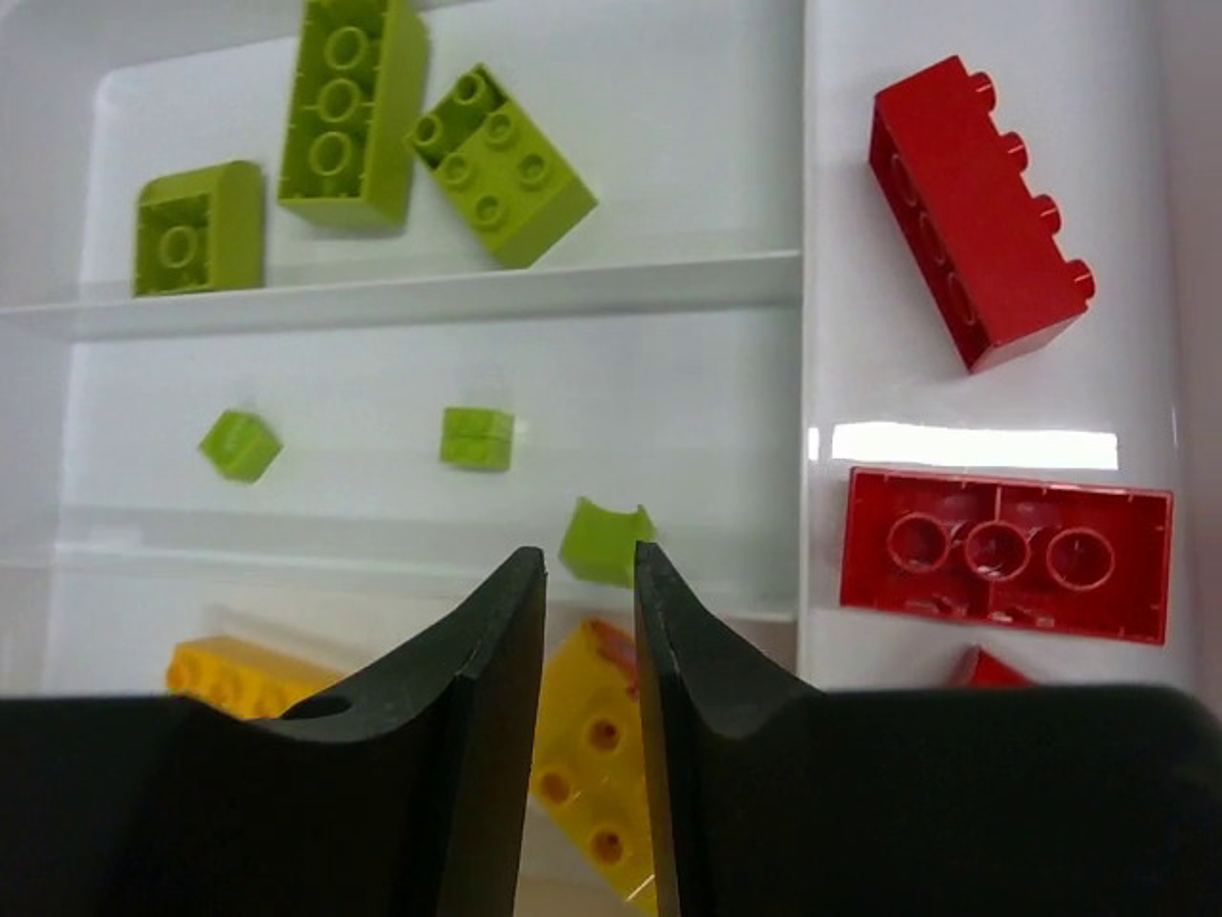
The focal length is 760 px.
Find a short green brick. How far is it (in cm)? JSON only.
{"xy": [239, 444], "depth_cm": 23.0}
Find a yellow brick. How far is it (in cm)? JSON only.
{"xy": [249, 679], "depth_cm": 21.2}
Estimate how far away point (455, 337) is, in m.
0.225
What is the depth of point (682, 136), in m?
0.210
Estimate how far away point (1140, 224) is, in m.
0.177
